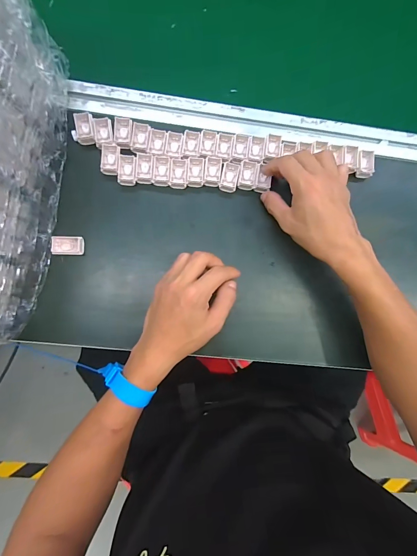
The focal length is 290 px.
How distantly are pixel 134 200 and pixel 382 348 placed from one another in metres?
0.344

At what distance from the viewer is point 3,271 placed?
0.308 metres

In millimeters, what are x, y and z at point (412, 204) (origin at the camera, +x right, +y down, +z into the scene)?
(288, -103, 413)

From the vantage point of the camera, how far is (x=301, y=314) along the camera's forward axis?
386 millimetres

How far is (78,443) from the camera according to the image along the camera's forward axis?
0.312 metres

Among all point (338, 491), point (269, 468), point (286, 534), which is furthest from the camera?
point (269, 468)

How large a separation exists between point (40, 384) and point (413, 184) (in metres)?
1.358

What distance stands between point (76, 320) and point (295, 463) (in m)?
0.308

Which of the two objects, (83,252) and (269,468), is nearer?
(269,468)

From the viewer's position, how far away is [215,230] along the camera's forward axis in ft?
1.251

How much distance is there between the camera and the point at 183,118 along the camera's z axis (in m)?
0.394

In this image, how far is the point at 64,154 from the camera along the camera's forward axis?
0.367 metres

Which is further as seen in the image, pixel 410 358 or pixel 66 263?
pixel 66 263

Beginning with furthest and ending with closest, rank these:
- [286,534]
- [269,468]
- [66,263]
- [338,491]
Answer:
[66,263] → [269,468] → [338,491] → [286,534]

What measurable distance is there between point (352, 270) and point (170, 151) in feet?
0.877

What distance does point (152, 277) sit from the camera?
372 millimetres

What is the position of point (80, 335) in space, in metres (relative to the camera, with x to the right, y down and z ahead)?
(-0.160, 0.073, 0.367)

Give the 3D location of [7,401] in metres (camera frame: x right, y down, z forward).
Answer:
(-0.743, 0.459, 1.084)

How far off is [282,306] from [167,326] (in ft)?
0.519

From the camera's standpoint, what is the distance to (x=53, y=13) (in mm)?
410

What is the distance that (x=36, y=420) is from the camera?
115.3 cm

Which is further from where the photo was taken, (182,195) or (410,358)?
(182,195)

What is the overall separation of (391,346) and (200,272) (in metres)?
0.225
